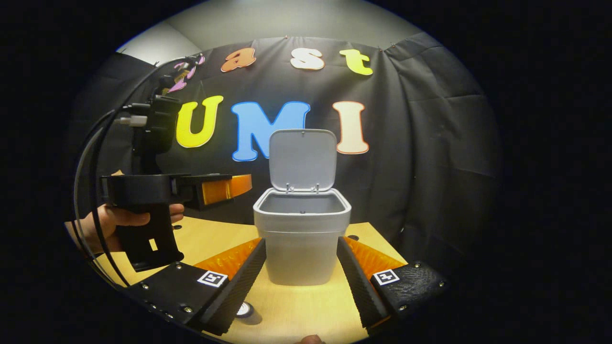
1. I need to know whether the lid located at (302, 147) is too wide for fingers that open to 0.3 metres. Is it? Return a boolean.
false
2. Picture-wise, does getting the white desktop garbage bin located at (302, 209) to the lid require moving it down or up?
up
